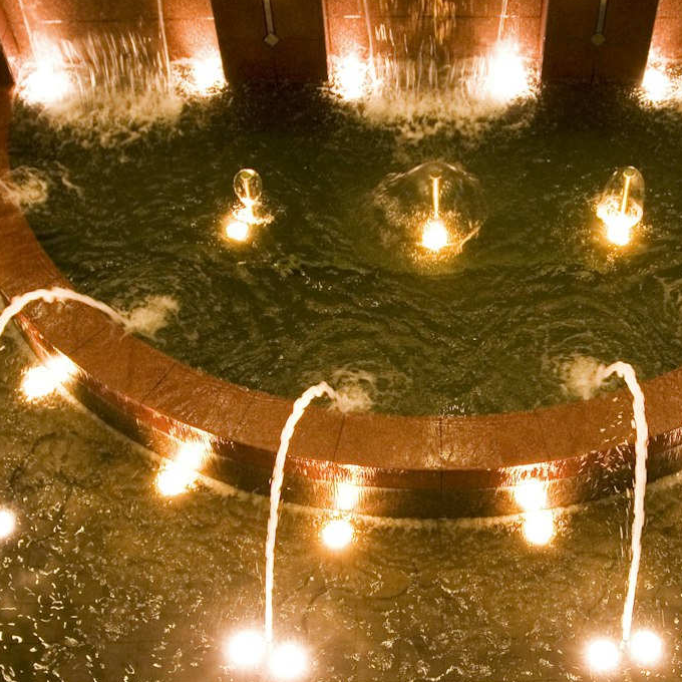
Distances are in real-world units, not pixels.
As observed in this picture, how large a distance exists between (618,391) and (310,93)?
152 inches

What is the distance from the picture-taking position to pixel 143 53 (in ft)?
30.1

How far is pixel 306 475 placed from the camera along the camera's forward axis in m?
6.27

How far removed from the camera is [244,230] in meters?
7.76

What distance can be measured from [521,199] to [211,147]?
240 centimetres

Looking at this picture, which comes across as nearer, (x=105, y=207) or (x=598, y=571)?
(x=598, y=571)

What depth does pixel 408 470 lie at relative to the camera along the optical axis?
6045 mm

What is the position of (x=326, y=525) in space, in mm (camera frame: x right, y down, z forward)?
(-87, 1096, 6368)

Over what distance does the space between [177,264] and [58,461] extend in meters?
1.63

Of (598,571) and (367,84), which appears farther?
(367,84)

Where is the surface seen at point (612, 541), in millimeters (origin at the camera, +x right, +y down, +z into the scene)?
(1591, 1171, 6138)

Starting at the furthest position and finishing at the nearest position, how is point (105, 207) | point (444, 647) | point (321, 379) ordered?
point (105, 207), point (321, 379), point (444, 647)

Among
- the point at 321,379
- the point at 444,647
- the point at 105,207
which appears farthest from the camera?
the point at 105,207

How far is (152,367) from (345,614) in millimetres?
1924

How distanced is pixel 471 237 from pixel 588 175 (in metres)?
1.12

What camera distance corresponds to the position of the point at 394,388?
672 cm

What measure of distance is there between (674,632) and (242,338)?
327 centimetres

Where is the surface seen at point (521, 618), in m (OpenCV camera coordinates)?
(1.00, 1.55, 5.84)

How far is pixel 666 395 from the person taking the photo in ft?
20.5

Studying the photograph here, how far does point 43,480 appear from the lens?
6.72 metres

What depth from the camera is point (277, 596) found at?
6.07 m

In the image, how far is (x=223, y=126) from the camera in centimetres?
862

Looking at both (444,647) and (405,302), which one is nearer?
(444,647)
